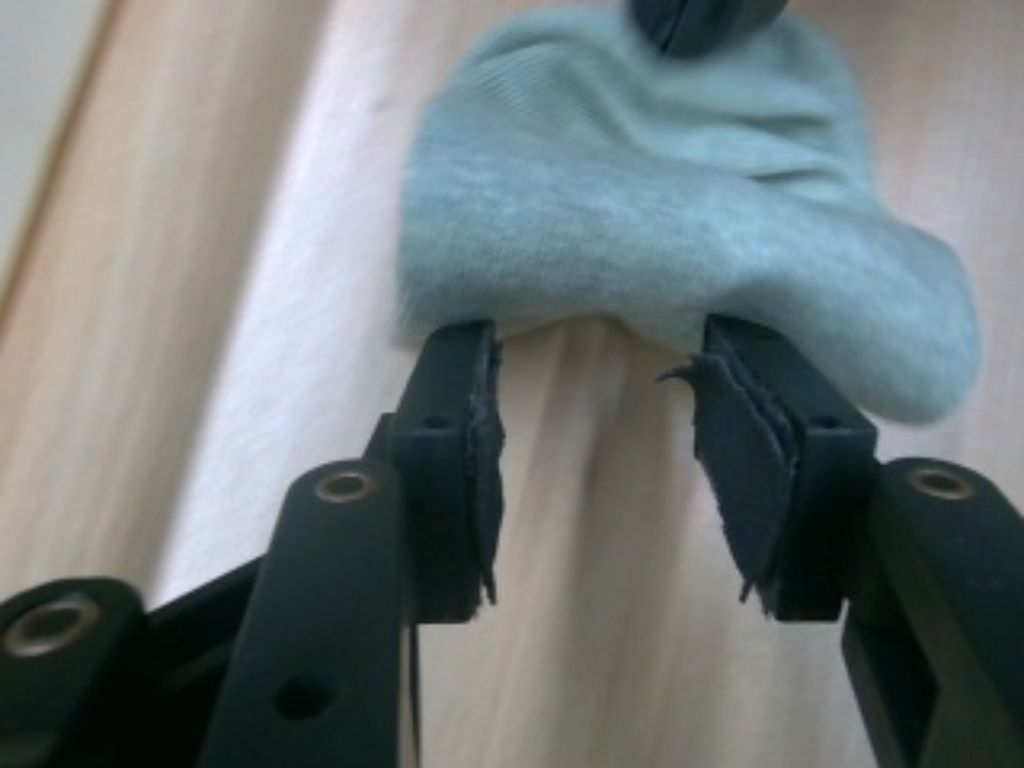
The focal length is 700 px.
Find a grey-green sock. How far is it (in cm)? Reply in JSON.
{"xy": [673, 209], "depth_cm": 9.1}
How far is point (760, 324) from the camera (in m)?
0.096
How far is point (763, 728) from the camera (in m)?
0.115
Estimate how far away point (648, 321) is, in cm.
10.1
